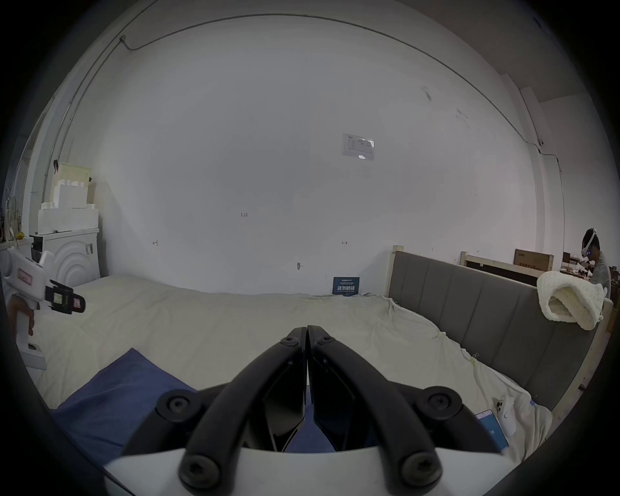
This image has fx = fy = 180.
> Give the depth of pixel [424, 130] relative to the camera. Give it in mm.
The range from the camera to pixel [424, 130] is 1089 mm.
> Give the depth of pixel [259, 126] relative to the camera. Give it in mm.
The range from the camera to pixel [259, 126] is 952 mm.
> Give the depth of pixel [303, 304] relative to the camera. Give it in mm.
The range from the camera to pixel [303, 304] is 916 mm.
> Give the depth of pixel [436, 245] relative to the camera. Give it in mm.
The range from the camera to pixel [436, 245] is 1215 mm.
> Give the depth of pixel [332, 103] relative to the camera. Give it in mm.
The range from the camera to pixel [332, 103] is 990 mm.
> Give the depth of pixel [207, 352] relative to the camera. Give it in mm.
The range from the camera to pixel [207, 352] is 459 mm.
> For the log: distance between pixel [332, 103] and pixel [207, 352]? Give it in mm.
The vector from pixel [332, 103] to pixel [207, 352] has a length of 1491 mm.
